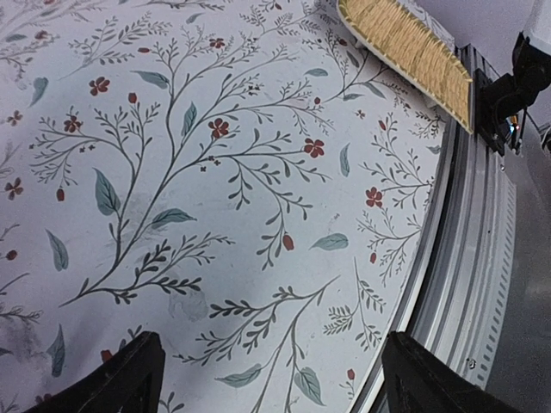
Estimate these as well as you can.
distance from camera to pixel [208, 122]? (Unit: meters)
In camera coordinates, pixel [208, 122] has a depth of 0.196m.
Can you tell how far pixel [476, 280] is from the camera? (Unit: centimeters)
From the lens, pixel [476, 280] is about 24.6cm away.
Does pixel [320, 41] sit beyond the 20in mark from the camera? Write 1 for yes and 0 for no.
0
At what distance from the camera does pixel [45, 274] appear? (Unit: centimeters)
Seen from the camera, pixel [45, 274] lies at a depth of 13.0cm.
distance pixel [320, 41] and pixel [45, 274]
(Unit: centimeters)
Measured in 3D, the distance from pixel [320, 41] to pixel [45, 274] is 30.8cm.
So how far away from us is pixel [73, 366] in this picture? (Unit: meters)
The camera is separated from pixel [73, 366] by 0.120m.
